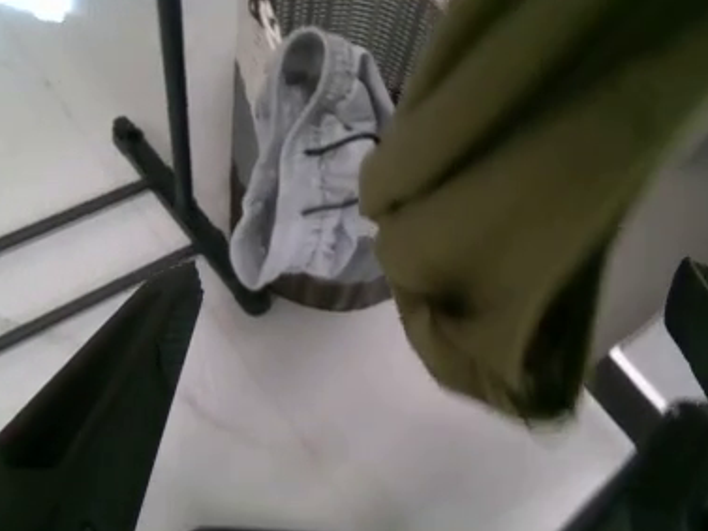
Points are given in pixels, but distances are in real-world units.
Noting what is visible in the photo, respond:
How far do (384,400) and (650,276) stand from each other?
0.57m

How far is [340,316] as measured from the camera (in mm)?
916

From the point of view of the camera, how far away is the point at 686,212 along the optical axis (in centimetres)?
117.8

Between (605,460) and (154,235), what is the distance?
0.76 metres

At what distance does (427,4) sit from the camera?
860 millimetres

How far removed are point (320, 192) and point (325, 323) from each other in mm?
431

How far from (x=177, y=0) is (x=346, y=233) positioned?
317 millimetres

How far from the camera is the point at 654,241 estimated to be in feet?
3.68

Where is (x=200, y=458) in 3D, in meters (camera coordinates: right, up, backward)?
(-0.194, -0.248, -0.771)

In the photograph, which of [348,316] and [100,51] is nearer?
[348,316]

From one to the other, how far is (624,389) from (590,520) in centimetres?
58.5

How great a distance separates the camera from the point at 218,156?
104.1cm

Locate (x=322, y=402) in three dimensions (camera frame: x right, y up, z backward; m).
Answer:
(-0.042, -0.192, -0.840)

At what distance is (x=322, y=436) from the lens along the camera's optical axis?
815 millimetres

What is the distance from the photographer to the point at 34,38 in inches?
43.90

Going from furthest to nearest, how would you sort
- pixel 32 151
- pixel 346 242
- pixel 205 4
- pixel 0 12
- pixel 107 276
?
pixel 205 4, pixel 0 12, pixel 32 151, pixel 107 276, pixel 346 242

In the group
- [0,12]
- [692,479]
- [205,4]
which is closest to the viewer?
[692,479]

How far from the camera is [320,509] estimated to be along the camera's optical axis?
76.3 cm

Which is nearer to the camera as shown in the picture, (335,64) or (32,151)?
(335,64)

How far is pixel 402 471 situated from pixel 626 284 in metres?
0.55

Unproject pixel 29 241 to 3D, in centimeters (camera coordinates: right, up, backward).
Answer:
(-46.6, 3.4, -90.0)

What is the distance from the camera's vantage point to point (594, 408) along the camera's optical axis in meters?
0.90

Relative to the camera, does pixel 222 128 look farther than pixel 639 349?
Yes
